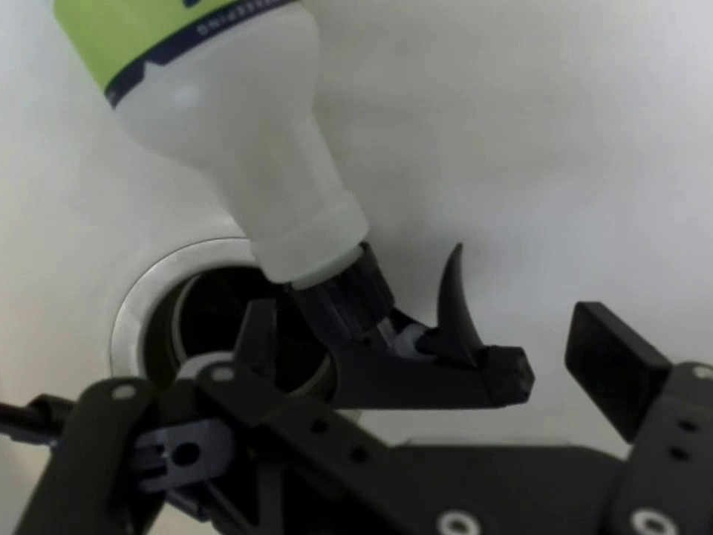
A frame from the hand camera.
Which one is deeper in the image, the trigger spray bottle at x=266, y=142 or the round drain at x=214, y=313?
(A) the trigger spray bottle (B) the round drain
B
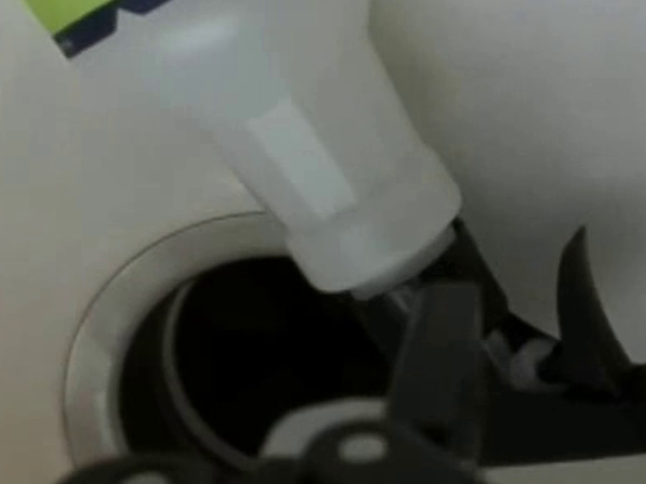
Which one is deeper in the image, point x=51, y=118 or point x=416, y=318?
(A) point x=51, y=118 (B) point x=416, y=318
A
